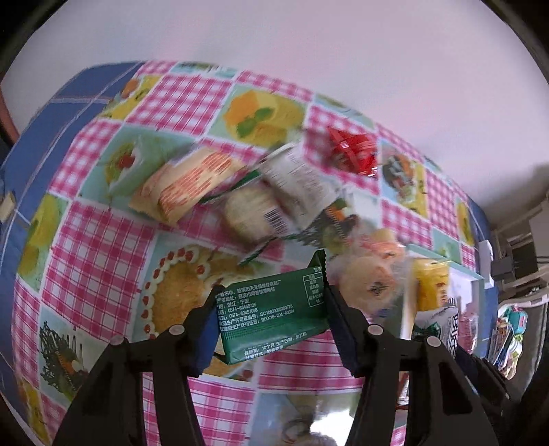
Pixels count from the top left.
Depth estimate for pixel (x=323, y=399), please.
roughly 16.2 centimeters
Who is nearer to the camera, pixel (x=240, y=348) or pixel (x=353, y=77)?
pixel (x=240, y=348)
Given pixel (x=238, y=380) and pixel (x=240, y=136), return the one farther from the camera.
pixel (x=240, y=136)
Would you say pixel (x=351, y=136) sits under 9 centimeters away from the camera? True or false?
false
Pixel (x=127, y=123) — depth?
roughly 20.4 centimeters
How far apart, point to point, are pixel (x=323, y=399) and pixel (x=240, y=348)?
roughly 14.8 centimeters
